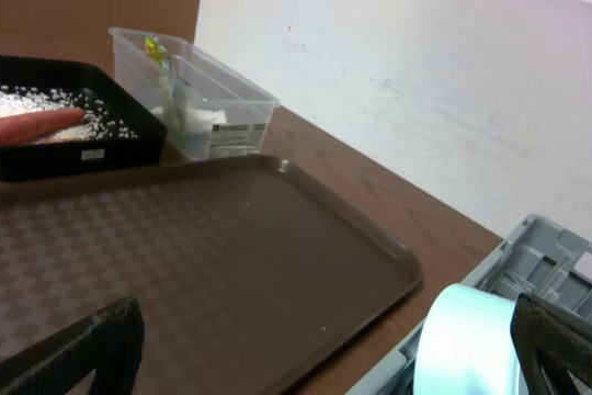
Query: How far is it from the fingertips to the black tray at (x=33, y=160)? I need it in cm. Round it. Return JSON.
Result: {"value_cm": 40}
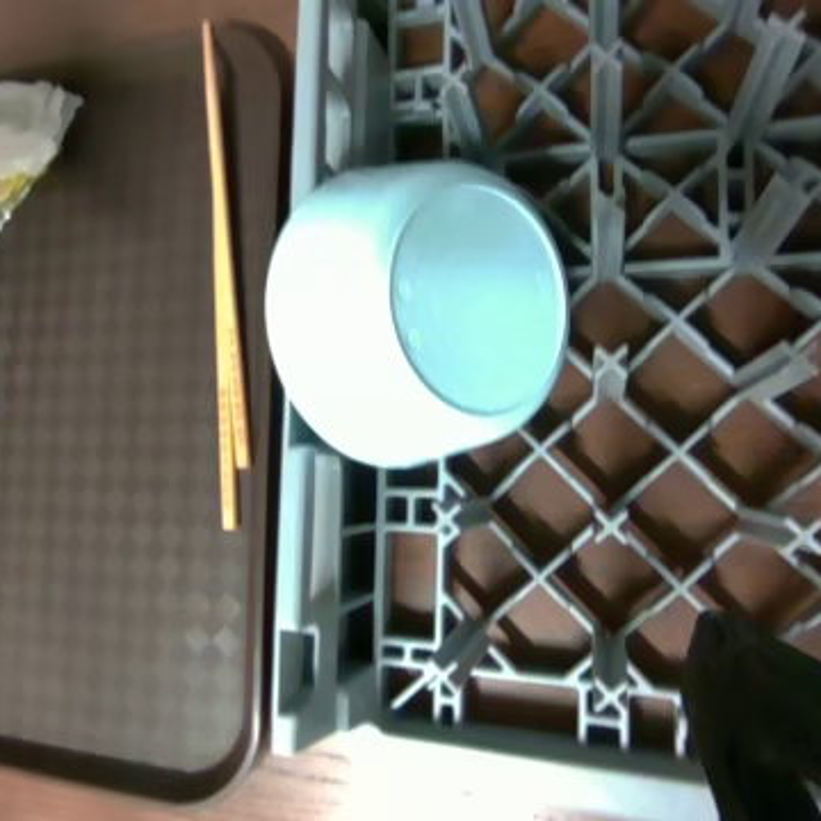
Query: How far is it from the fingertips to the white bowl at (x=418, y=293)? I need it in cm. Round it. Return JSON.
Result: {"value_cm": 16}
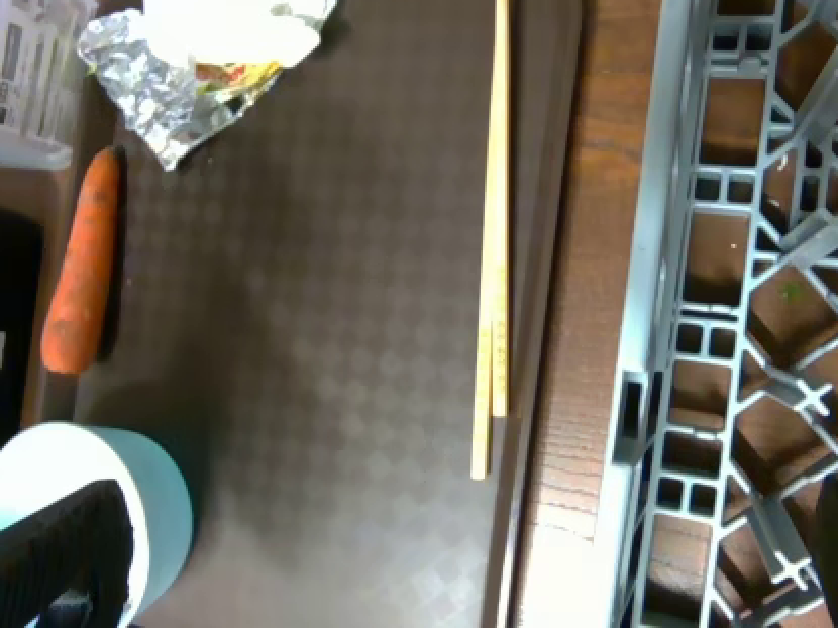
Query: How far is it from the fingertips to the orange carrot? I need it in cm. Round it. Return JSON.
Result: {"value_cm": 36}
